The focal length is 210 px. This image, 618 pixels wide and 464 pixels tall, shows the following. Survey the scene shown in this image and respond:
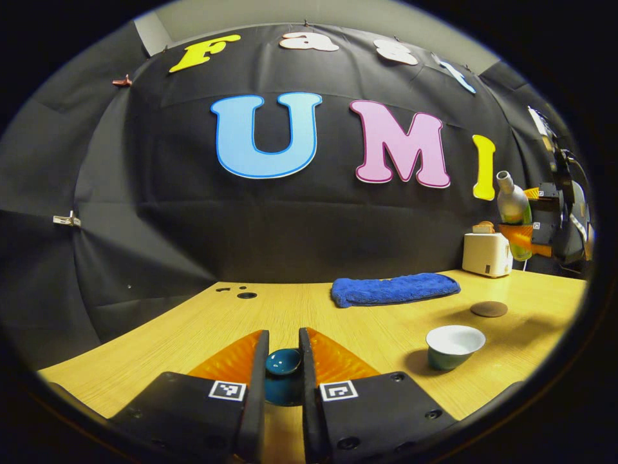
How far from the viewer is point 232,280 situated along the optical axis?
0.632 meters

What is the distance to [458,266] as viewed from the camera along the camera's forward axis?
2.231 feet

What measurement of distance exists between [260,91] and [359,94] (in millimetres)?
336

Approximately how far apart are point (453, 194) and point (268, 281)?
75.9cm

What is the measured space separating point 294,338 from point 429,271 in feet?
1.992

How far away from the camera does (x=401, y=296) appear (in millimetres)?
444

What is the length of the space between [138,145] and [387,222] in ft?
3.020

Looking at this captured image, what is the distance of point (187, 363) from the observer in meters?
0.175

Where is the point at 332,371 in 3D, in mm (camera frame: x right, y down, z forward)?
(12, 65, 67)

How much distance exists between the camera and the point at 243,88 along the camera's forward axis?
512 mm

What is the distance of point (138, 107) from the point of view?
451 millimetres

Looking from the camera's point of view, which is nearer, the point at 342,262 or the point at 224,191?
the point at 224,191

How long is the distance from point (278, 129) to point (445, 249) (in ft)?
2.451

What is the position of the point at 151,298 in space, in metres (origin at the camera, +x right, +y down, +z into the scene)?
(-0.533, 0.260, 0.519)

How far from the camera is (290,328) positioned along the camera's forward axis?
33.4 cm

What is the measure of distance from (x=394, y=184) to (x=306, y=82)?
496 millimetres

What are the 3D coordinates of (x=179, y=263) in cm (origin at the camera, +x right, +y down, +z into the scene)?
(-43.2, 12.0, 58.4)

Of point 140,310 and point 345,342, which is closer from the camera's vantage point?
point 345,342

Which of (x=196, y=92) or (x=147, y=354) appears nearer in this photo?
(x=147, y=354)

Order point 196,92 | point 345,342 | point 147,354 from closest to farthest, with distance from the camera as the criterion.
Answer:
point 147,354 → point 345,342 → point 196,92

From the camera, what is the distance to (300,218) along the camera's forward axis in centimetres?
60.3

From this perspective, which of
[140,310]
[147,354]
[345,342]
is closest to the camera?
[147,354]

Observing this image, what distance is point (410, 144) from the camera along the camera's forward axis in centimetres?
57.5
